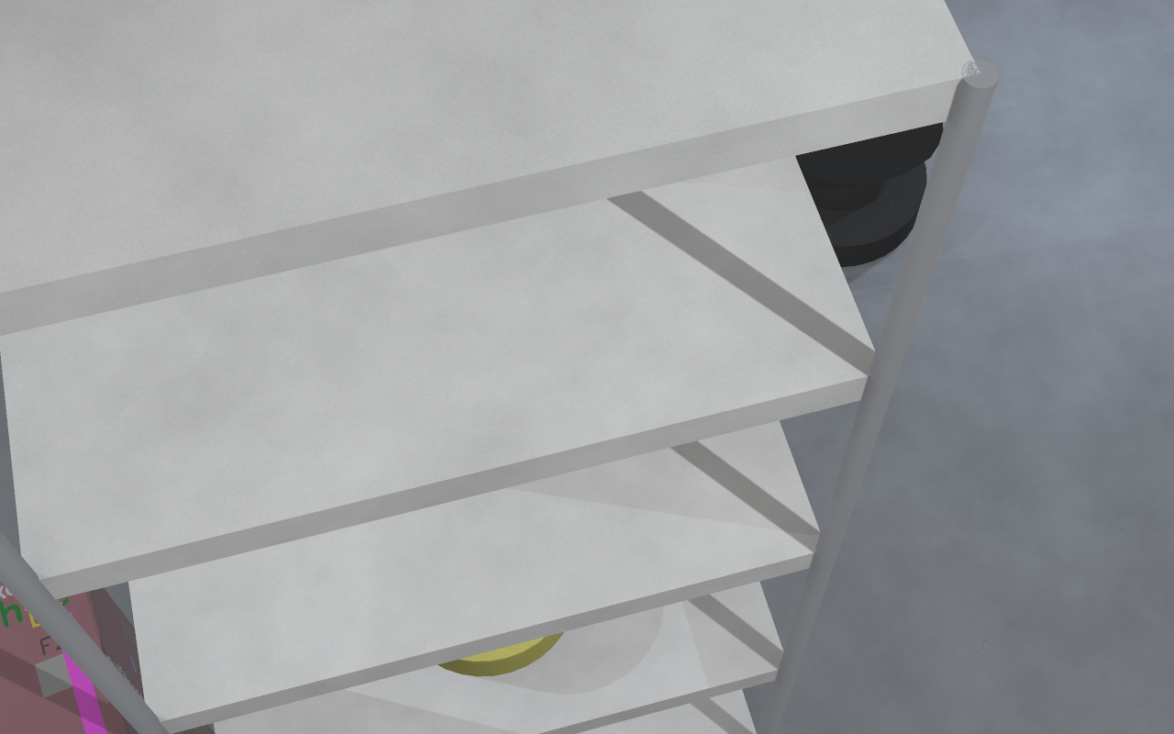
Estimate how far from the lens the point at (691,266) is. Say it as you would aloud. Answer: Twenty-two inches
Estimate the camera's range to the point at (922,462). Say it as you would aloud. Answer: Forty-two inches
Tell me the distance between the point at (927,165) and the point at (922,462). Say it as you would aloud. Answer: Ten inches
